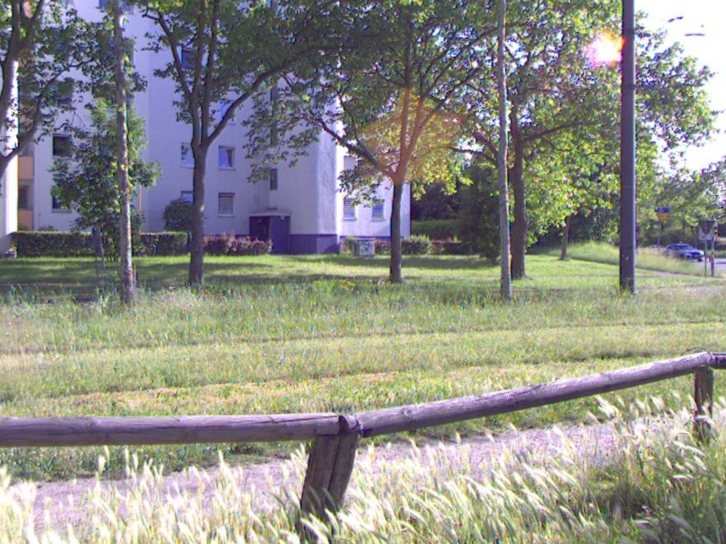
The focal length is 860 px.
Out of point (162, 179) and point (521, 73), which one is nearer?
point (521, 73)

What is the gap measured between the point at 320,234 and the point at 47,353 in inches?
1677

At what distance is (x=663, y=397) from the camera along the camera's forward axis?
320 inches

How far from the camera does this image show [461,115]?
38.0 m

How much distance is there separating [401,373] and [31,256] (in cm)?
2775

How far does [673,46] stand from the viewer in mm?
33154

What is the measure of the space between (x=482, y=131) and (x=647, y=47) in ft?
23.9

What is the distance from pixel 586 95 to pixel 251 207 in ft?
89.6

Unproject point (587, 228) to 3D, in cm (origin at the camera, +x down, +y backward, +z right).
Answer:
(-332, -6949, 1708)

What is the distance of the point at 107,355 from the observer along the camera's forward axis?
27.7 ft

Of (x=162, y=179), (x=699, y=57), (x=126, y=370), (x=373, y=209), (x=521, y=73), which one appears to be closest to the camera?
(x=126, y=370)

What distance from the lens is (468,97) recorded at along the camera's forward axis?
112 ft

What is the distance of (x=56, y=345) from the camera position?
9.90 metres

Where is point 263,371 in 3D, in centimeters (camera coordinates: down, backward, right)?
(95, -863, -101)

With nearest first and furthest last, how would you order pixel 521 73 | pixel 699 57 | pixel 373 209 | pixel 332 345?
pixel 332 345, pixel 521 73, pixel 699 57, pixel 373 209

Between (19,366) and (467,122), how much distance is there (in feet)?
104

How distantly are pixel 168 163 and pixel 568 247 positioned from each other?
96.4 ft

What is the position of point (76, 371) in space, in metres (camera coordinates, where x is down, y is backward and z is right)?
(0.92, -8.02, -2.74)

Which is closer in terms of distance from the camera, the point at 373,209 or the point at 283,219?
the point at 283,219

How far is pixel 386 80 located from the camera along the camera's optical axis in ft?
121

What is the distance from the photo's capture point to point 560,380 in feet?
26.1

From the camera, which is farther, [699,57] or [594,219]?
[594,219]

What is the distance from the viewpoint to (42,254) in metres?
34.5
